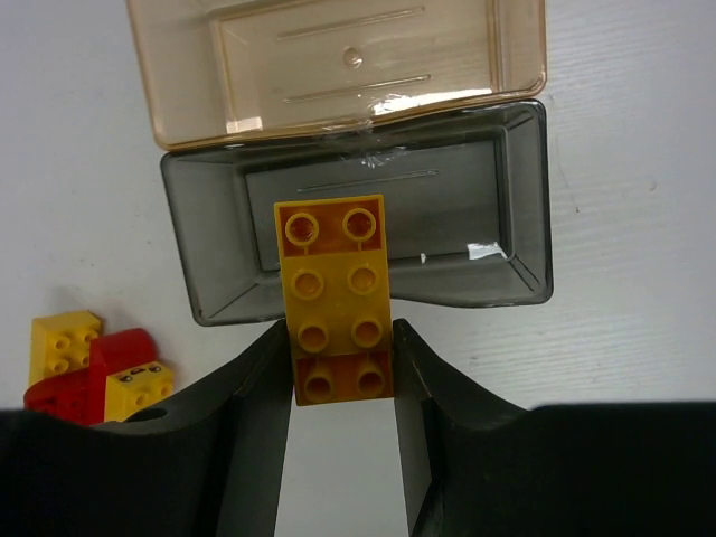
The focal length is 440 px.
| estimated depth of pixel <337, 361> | 139mm |
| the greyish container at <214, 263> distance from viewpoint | 221mm |
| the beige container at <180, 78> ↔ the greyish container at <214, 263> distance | 88mm |
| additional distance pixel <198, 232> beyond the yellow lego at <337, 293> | 75mm |
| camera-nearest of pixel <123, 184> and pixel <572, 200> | pixel <572, 200> |
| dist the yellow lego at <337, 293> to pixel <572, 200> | 158mm |
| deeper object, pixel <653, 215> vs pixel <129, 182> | pixel <129, 182> |
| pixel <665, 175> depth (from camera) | 221mm |
